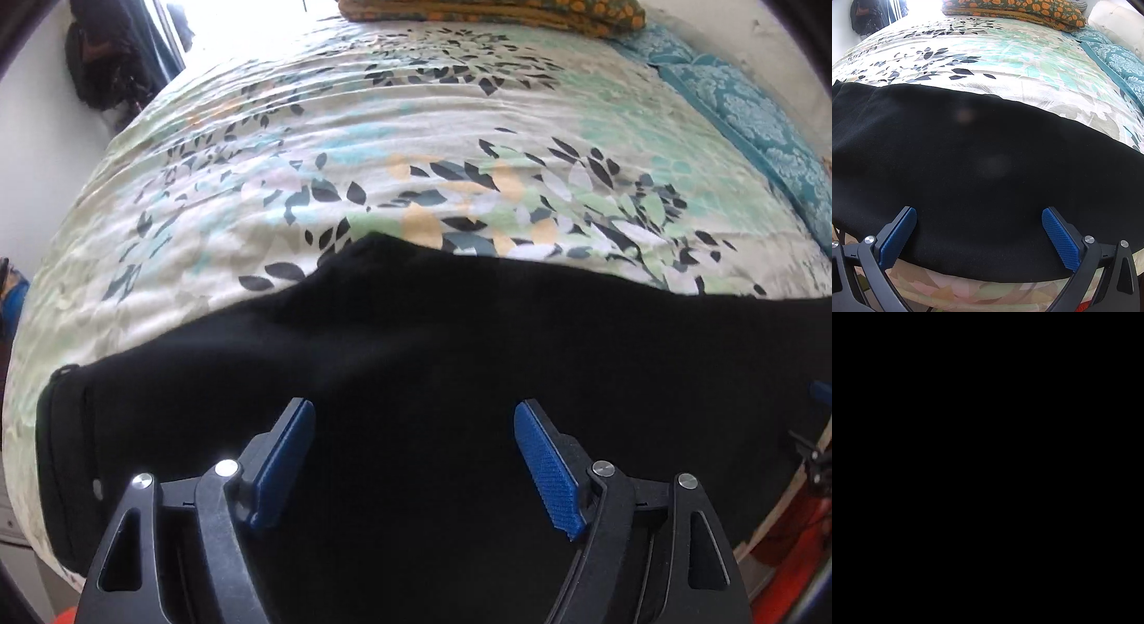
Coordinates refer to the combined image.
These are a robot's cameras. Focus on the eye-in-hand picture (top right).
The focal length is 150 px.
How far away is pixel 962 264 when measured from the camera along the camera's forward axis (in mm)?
81

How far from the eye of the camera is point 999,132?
0.136 metres

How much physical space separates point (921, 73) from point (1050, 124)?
218mm

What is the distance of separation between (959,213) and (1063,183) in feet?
0.302

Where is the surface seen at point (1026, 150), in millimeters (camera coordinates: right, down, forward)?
(34, -5, 129)

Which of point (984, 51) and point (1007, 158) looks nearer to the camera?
point (1007, 158)

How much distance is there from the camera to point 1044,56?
0.299 m

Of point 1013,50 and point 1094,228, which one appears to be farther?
point 1013,50

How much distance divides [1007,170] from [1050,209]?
0.155 feet

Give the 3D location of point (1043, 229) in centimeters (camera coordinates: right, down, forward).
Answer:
(4.4, 5.6, 9.9)

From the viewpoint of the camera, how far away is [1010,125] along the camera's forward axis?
14.1 centimetres

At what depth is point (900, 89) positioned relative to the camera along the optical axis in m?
0.149

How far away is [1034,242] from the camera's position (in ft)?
0.306

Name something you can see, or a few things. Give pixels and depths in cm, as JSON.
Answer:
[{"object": "black pants", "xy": [976, 153], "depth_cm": 12.5}, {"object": "bed", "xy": [1000, 60], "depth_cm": 25.0}]

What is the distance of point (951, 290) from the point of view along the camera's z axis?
7.6 cm

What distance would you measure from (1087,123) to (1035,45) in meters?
0.353

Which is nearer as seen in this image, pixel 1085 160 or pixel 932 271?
pixel 932 271

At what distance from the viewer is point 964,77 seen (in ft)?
0.655
